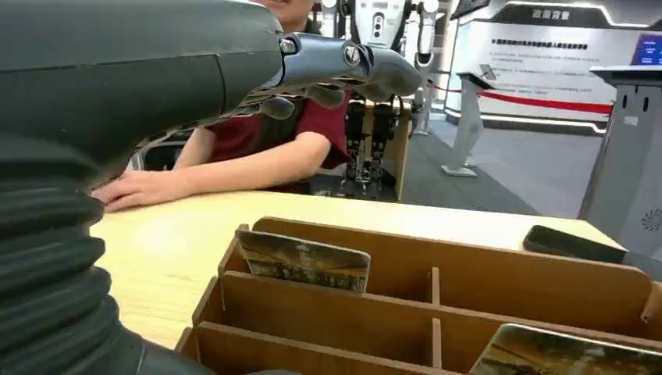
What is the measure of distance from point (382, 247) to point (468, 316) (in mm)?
49

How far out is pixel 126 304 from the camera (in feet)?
0.987

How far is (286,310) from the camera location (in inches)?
6.25

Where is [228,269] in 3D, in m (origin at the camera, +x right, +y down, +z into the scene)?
(-0.054, 0.040, 0.168)

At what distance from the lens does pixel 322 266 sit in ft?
0.464

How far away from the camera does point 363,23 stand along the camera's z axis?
66.99 inches

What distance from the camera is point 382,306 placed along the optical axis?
0.147m

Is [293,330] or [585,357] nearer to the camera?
[585,357]

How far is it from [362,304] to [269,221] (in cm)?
6.5

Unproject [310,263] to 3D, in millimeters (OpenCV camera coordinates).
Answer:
(-11, 32, 142)

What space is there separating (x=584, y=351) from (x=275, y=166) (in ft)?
1.796

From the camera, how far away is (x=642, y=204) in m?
1.152

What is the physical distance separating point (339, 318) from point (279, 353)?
0.101 ft

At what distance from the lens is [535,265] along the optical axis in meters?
0.153

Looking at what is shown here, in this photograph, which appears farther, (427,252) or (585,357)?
(427,252)

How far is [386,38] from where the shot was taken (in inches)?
67.69

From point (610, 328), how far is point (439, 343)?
0.089 m

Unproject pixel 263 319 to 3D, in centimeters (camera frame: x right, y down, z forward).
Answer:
(-3.6, 6.4, 16.3)

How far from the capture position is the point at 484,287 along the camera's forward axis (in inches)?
6.37

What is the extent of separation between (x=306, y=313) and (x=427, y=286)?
6.0cm
